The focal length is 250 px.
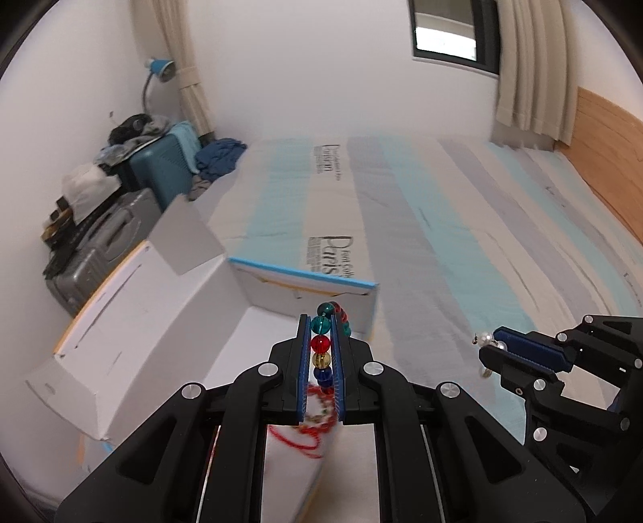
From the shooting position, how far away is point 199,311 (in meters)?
0.32

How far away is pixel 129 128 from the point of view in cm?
59.5

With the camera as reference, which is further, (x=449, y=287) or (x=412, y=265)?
(x=412, y=265)

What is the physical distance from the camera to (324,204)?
69.3cm

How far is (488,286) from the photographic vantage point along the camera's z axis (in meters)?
0.42

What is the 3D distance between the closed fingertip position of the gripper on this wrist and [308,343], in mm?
31

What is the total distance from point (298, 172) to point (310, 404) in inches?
30.27

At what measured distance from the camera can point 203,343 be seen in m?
0.33

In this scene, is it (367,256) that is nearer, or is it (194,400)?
(194,400)

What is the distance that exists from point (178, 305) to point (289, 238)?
0.990 ft

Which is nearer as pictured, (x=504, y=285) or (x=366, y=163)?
(x=504, y=285)

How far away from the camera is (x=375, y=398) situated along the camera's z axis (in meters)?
0.07

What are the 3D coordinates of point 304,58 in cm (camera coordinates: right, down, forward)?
(-6.2, -88.5, 78.9)

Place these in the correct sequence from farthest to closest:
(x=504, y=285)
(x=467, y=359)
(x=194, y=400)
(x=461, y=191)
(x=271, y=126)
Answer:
(x=271, y=126) > (x=461, y=191) > (x=504, y=285) > (x=467, y=359) > (x=194, y=400)

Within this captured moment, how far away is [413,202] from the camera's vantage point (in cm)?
66.7

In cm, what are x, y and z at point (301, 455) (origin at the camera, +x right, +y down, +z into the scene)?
(-2.3, 24.3, 24.5)

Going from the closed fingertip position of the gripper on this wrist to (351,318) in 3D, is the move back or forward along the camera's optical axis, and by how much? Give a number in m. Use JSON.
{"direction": "forward", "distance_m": 0.225}

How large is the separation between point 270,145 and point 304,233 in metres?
0.64

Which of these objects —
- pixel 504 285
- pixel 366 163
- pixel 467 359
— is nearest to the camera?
pixel 467 359

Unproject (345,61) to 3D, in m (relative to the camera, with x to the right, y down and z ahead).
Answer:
(0.111, -0.876, 0.799)

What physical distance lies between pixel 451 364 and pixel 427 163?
30.99 inches

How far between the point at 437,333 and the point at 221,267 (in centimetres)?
36.0

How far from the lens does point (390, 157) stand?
2.901ft

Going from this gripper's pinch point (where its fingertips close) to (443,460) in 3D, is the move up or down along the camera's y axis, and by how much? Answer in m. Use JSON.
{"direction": "down", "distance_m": 0.022}

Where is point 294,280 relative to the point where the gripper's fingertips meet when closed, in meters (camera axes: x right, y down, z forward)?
(-0.033, -0.013, 0.204)

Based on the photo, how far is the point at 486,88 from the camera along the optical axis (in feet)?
2.58

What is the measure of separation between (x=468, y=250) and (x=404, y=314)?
0.855 feet
